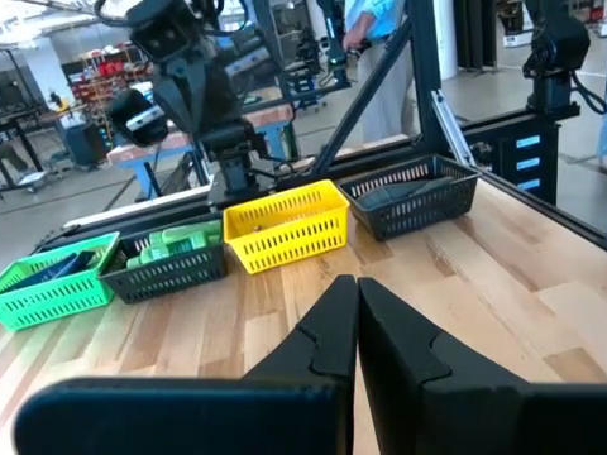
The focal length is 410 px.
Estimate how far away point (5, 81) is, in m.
4.173
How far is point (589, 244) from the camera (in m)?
0.410
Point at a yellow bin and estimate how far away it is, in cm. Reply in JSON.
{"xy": [287, 226], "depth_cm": 48.2}
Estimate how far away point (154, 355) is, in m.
0.406
